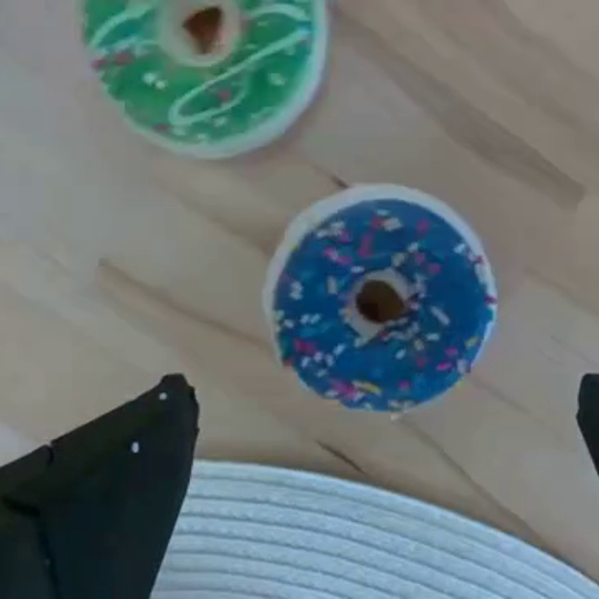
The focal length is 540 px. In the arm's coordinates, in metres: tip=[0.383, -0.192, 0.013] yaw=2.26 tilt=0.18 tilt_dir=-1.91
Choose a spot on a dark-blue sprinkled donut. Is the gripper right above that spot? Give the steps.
Dark-blue sprinkled donut: pixel (378, 308)
Where the gripper would land: (391, 388)
Offset right in the picture: about -0.003 m
Offset up in the picture: about 0.017 m
Picture right, in the arm's axes = (cos(yaw), sin(yaw)) = (cos(2.26), sin(2.26)) = (-0.636, 0.772)
Picture up, in the arm's axes = (-sin(yaw), cos(yaw)) = (-0.772, -0.636)
Move = offset right * picture right + offset up * picture up = -0.003 * (-0.636, 0.772) + 0.017 * (-0.772, -0.636) = (-0.011, -0.013) m
Target = tip + move = (0.383, -0.192) + (-0.011, -0.013) = (0.372, -0.205) m
Length of the move = sqrt((-0.011)^2 + (-0.013)^2) = 0.017 m
Lined up (within 0.02 m)? 0.017 < 0.02, so yes
